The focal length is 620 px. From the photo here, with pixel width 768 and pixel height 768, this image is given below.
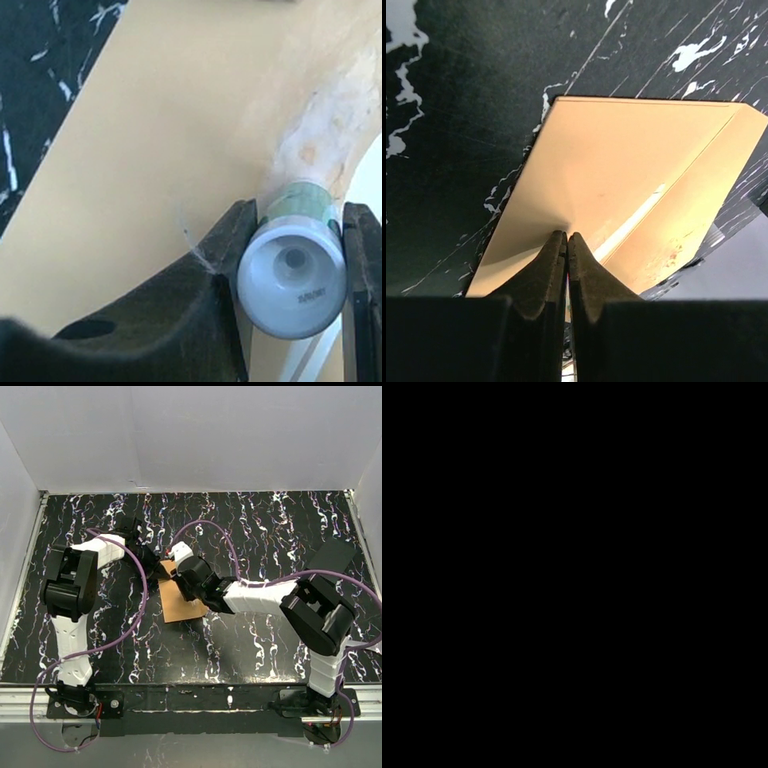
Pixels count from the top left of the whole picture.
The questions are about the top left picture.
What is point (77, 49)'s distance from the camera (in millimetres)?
188

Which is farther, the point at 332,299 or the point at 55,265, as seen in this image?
the point at 55,265

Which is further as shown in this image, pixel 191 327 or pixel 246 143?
pixel 246 143

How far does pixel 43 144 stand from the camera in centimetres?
19.2

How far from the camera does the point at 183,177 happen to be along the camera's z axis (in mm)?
183

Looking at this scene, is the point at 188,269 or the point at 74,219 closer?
the point at 188,269

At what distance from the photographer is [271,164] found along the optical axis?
0.178 meters

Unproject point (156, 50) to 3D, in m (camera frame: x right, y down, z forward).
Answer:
(-0.010, -0.041, 0.183)

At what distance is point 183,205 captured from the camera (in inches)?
7.21

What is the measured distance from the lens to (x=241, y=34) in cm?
17.8

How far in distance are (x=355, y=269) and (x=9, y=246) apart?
4.84 inches

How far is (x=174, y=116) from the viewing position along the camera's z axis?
0.599 ft

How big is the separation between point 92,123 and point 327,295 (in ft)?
0.326

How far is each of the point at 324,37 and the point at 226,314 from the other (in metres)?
0.103

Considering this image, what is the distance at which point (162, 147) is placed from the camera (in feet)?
0.602

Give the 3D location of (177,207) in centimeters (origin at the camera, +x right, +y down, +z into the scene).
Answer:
(-0.3, 0.4, 18.3)

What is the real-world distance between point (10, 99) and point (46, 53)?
0.056 ft
